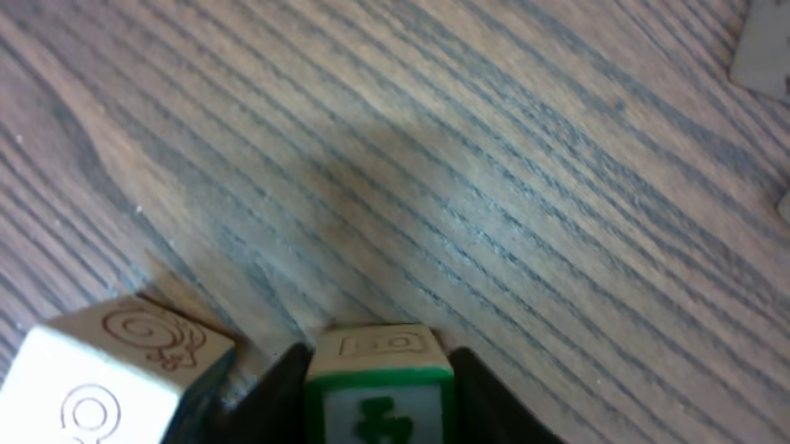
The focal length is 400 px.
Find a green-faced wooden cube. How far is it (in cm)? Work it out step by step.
Location: (375, 363)
Opposite edges: (305, 384), (454, 384)
Apparent size = 454 − 305 = 149 px
True size ≈ 2.8 cm
Distance from the camera = focal length × true size / apparent size = 400 × 2.8 / 149 = 7.5 cm
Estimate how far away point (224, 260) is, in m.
0.105
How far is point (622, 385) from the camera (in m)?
0.111
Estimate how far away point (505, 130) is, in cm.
11.0
